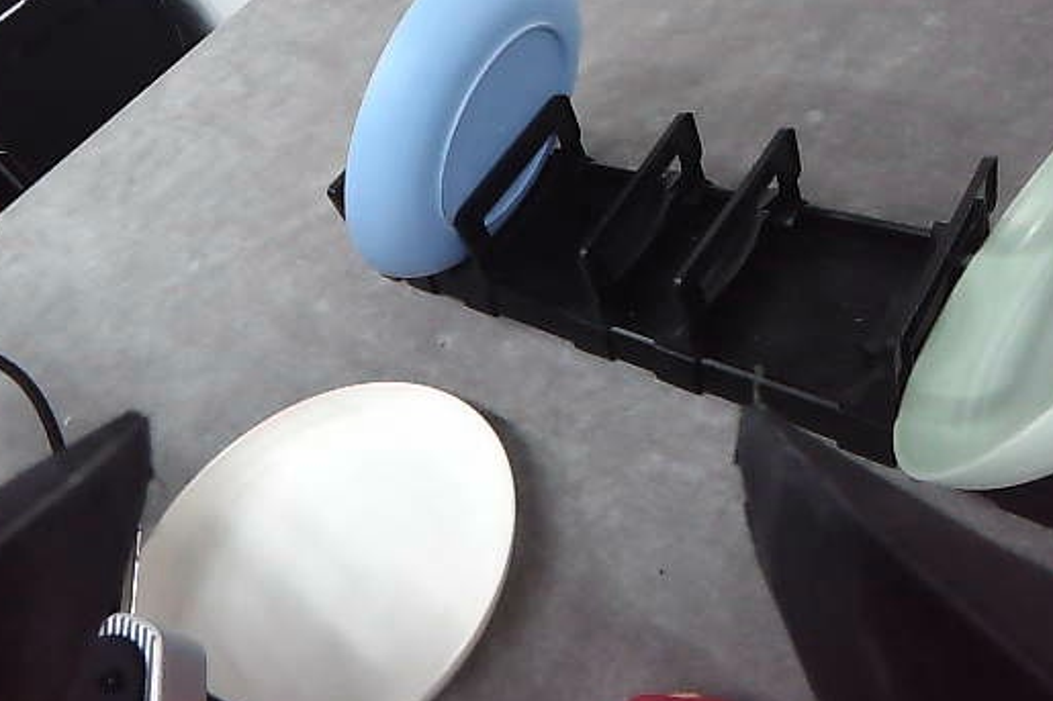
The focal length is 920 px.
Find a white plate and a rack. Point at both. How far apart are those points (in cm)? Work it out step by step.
White plate: pixel (334, 556), depth ≈ 46.1 cm
Rack: pixel (747, 293), depth ≈ 46.4 cm
Offset in the image plane ≈ 24.4 cm
Depth offset = 46.4 − 46.1 = 0.3 cm
Total distance = √(offset in the image plane² + depth offset²) = √(24.4² + 0.3²) = 24.4 cm
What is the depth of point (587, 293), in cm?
49.1
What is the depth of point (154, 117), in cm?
90.1
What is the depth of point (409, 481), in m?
0.473
